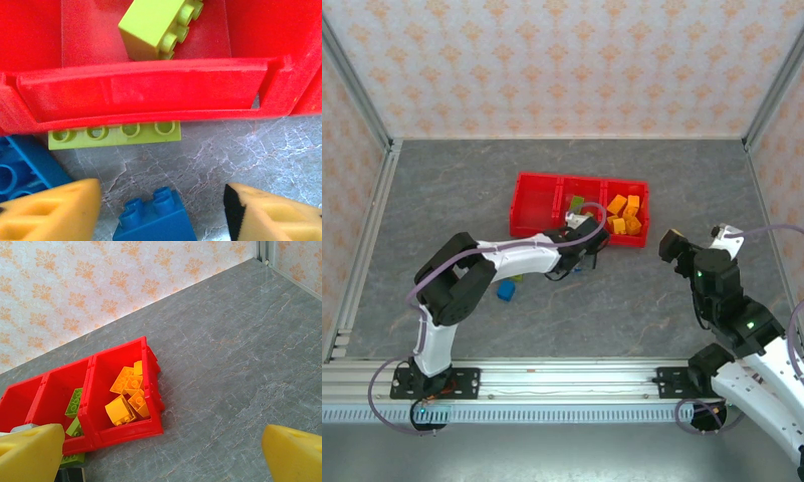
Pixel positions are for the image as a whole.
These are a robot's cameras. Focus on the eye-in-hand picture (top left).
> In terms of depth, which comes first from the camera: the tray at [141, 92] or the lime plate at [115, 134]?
The tray, I think.
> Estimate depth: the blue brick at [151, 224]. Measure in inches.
Approximately 3.0 in.
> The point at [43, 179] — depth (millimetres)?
88 mm, roughly.
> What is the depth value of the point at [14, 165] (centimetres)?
The depth is 8.9 cm.
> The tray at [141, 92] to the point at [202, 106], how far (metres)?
It's about 0.024 m.
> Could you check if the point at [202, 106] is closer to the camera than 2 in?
No
